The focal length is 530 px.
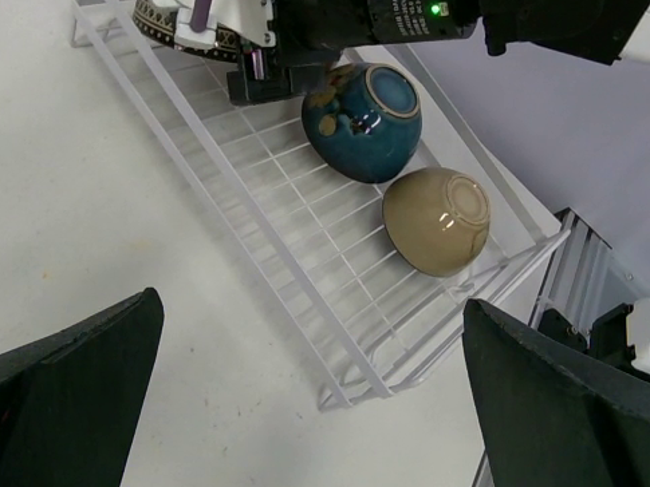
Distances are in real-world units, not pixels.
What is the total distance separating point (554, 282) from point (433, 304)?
21.8 centimetres

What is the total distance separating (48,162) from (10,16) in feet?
0.475

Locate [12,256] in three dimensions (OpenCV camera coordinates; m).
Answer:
(-0.223, 0.009, 0.375)

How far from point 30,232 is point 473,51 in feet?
1.828

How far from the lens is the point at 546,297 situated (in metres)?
0.653

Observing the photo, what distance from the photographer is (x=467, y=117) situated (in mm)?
740

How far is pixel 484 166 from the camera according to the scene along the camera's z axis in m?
0.528

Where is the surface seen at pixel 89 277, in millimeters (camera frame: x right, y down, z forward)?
(-177, 26, 395)

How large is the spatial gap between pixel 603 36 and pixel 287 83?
19.0 cm

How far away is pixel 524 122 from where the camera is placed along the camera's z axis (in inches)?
27.73

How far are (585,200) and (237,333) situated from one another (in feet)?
1.811

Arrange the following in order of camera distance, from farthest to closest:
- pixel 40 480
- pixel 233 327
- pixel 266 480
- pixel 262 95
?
pixel 233 327
pixel 266 480
pixel 262 95
pixel 40 480

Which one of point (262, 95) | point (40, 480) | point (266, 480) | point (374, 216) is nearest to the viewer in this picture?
point (40, 480)

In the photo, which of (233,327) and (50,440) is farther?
(233,327)

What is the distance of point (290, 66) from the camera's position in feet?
1.086

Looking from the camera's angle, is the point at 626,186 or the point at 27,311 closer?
the point at 27,311

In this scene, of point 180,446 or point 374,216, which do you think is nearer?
point 180,446

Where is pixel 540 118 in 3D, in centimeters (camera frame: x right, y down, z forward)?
(28.6, -16.6, 68.8)

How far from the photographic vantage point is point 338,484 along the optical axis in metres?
0.425

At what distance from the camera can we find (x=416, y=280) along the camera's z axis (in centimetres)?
55.3

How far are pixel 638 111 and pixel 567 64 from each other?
0.334 feet

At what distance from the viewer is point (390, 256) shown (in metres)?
0.530

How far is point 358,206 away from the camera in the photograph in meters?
0.553
